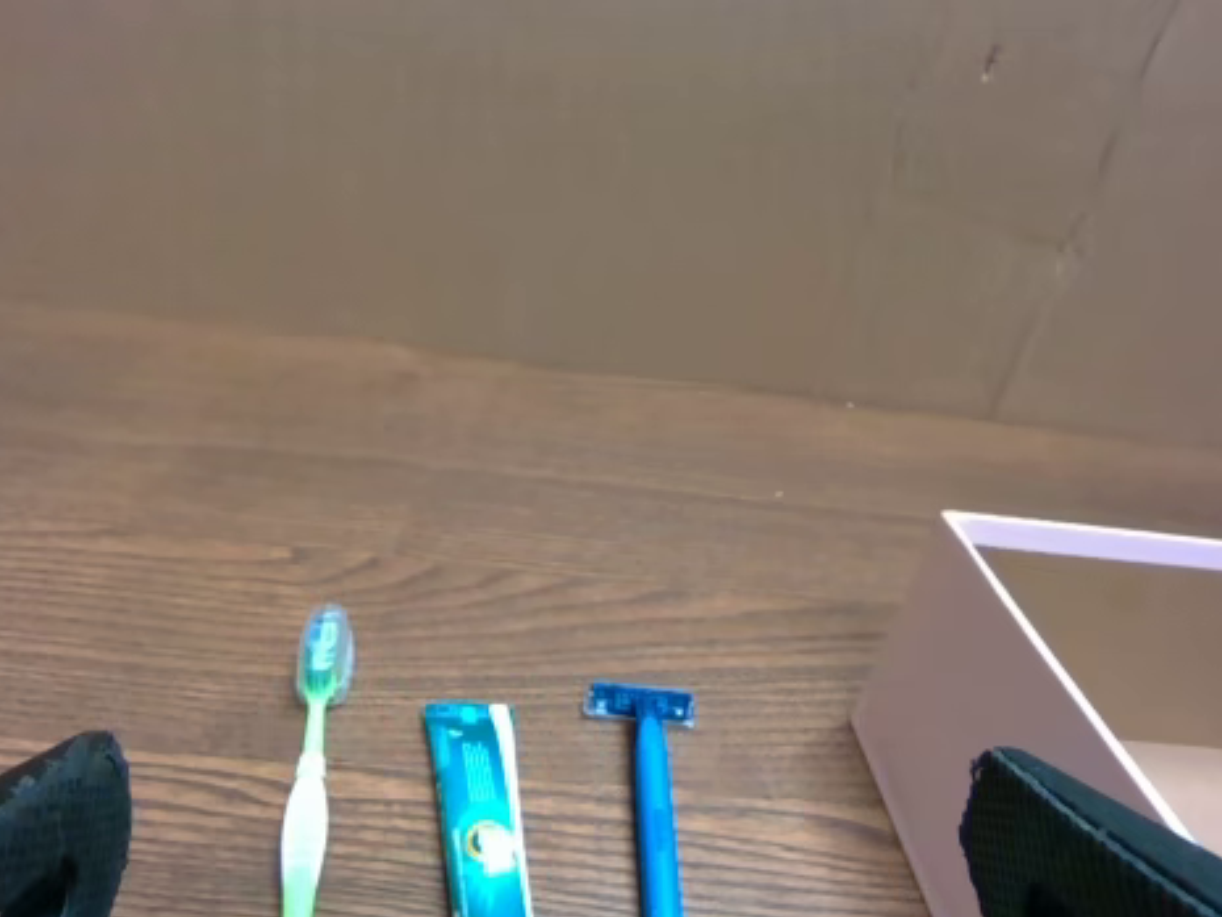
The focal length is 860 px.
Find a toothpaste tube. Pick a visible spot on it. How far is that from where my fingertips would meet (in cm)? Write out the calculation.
Where the fingertips would meet: at (546, 777), depth ~ 9.5 cm
Toothpaste tube: at (474, 737), depth ~ 30.1 cm
Forward = object depth - fingertip depth = 30.1 - 9.5 = 20.6 cm
Right of the fingertips ~ -2.8 cm
Down from the fingertips ~ 5.9 cm
Distance = sqrt(forward**2 + right**2 + down**2) = sqrt(20.6**2 + (-2.8)**2 + 5.9**2) = 21.6 cm
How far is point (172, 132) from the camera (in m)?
0.53
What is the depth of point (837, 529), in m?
0.48
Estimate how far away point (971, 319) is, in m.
0.60
